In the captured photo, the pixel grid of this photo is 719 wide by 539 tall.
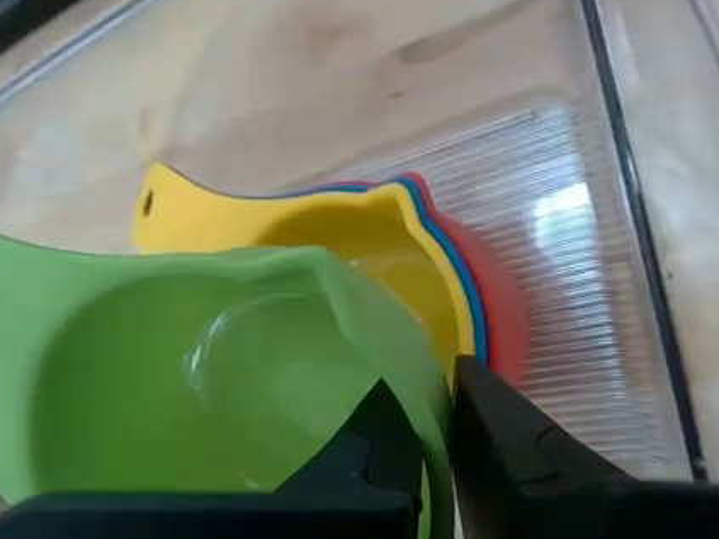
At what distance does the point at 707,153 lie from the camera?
0.15 meters

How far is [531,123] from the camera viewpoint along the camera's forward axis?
0.17 meters

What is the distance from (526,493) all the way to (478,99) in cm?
14.6

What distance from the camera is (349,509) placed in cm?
3.4

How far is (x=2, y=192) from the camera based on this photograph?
312mm

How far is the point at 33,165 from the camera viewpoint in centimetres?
29.7

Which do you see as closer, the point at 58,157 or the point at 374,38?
the point at 374,38

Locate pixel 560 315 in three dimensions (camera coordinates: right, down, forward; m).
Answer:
(0.062, 0.014, 0.168)

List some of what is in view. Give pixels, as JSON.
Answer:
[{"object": "green cup", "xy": [165, 386]}, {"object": "yellow cup", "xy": [339, 247]}]

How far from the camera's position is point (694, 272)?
0.15 m

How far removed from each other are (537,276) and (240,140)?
0.13 meters

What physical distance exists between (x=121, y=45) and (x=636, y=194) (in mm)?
232

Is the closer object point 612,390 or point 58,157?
point 612,390

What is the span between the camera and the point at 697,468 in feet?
0.49

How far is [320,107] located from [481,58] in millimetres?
62

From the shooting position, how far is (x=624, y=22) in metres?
0.16

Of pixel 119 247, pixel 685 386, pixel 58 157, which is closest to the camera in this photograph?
pixel 685 386

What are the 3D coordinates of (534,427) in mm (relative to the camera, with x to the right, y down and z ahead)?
(24, 21, 73)
